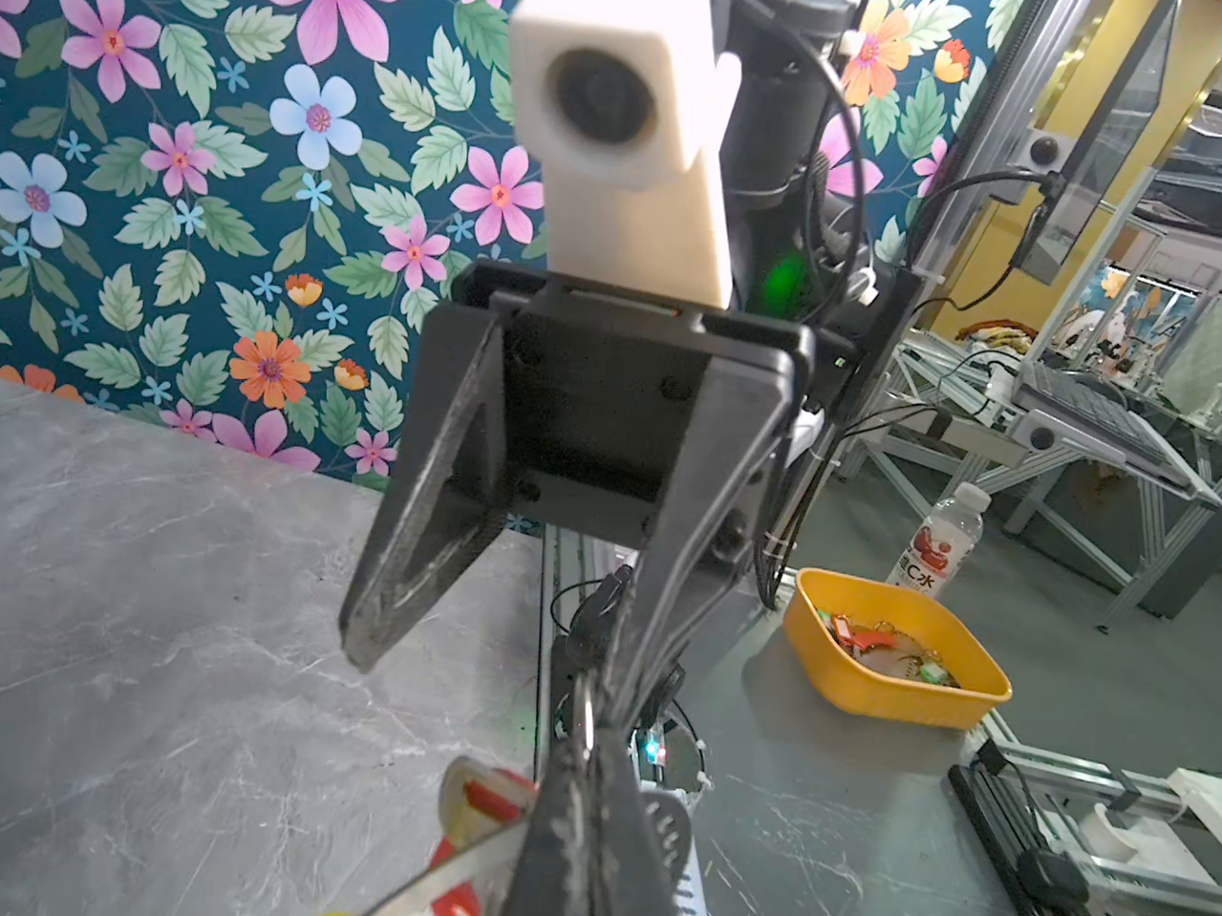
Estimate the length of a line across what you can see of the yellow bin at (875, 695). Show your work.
True size ~ 25.9 cm
Edges: (784, 629), (1008, 680)
Size in pixels = sqrt((1008 - 784)**2 + (680 - 629)**2) = 230 px
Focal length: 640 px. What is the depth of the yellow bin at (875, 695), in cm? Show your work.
Depth = focal length * true size / size in pixels = 640 * 25.9 / 230 = 72.1 cm
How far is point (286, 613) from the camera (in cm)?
54.9
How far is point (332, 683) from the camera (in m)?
0.509
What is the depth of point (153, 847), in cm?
37.6
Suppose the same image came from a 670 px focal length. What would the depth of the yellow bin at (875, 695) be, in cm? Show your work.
Depth = focal length * true size / size in pixels = 670 * 25.9 / 230 = 75.4 cm
